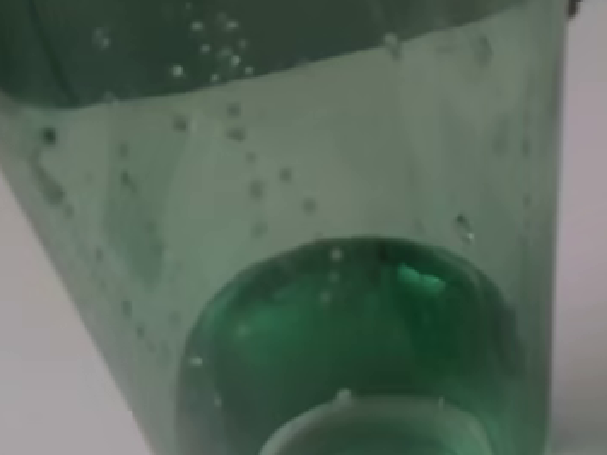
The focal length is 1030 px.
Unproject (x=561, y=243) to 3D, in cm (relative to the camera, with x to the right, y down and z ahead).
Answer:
(6.6, 0.4, 26.9)

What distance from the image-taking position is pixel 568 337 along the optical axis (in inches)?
9.73

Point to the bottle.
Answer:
(293, 259)

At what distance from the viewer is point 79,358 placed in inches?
10.43

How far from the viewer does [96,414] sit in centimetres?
25.0

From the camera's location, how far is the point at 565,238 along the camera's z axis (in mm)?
270

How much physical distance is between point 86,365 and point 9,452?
3.0 cm

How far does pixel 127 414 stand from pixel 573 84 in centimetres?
16.3

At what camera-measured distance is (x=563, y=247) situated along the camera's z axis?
0.268 m

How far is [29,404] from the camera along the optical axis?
0.256 meters

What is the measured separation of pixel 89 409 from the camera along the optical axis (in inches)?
9.90

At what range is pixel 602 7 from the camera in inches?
13.32

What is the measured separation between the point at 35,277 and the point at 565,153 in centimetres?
15.2

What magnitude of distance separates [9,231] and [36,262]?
0.71 inches

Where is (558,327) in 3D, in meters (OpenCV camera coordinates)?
(0.061, 0.024, 0.250)
